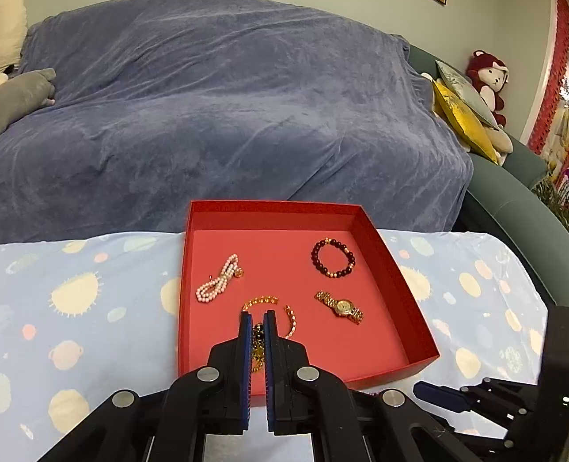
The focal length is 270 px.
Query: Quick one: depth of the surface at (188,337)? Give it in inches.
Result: 9.4 in.
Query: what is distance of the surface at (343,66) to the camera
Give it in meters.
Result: 1.100 m.
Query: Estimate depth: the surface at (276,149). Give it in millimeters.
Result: 746 mm.
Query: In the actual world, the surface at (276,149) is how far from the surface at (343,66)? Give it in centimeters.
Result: 71.7 cm.
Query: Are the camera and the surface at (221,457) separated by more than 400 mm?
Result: Nope.
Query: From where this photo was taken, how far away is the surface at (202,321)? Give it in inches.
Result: 10.2 in.
